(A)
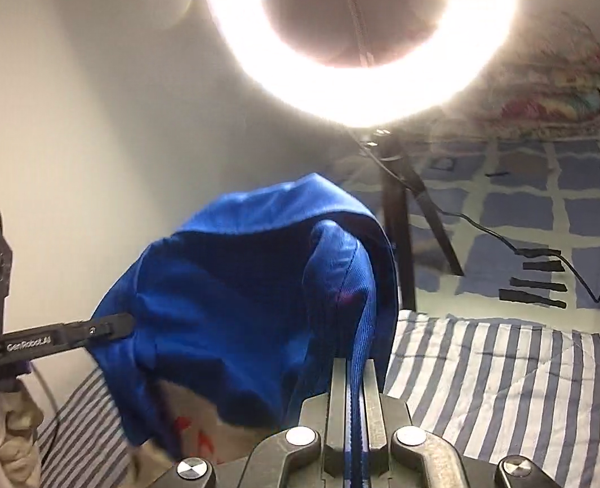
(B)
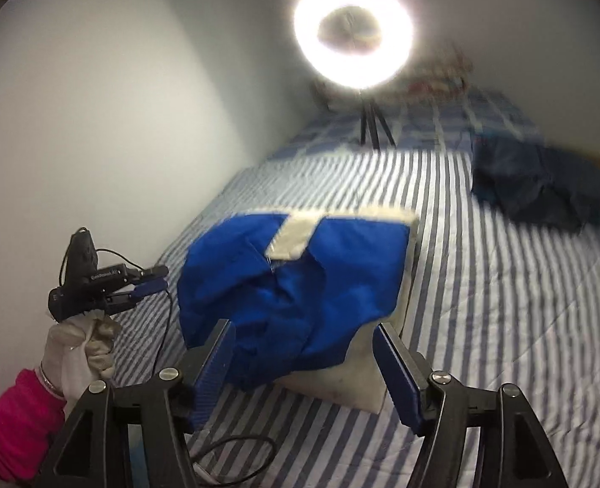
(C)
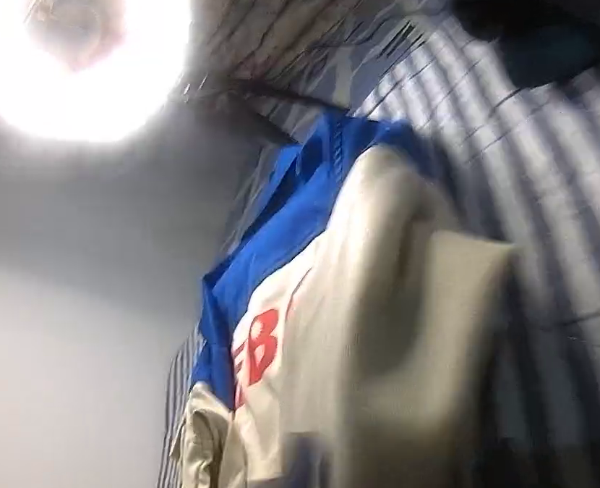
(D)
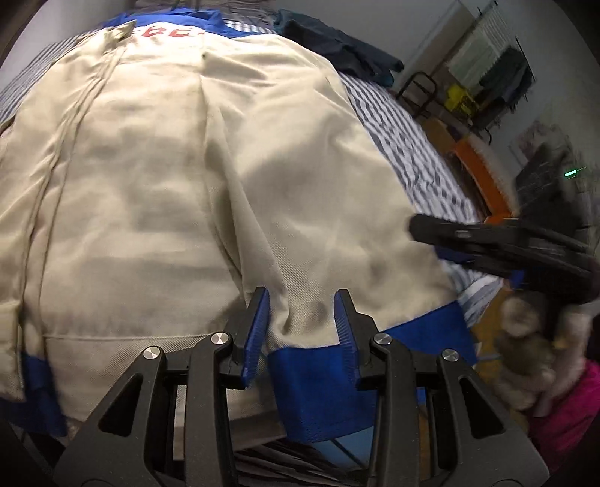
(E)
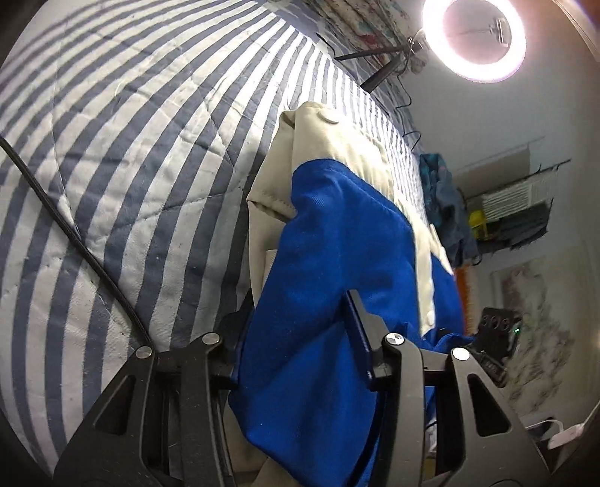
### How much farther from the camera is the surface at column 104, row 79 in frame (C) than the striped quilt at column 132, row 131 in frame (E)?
15.4 inches

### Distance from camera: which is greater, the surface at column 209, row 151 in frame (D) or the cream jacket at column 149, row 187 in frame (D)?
the surface at column 209, row 151 in frame (D)

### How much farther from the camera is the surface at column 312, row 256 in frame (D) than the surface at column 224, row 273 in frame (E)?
1.3 inches

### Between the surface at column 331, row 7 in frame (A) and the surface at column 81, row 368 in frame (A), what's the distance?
22.6 inches

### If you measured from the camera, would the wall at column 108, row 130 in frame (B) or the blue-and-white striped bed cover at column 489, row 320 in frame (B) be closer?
the blue-and-white striped bed cover

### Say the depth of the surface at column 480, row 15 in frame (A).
7.0 inches

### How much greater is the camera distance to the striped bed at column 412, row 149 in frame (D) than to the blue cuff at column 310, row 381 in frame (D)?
8.1 inches

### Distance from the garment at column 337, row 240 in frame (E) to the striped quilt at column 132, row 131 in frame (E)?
4.8 inches

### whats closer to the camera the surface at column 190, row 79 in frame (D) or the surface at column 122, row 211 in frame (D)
the surface at column 122, row 211 in frame (D)

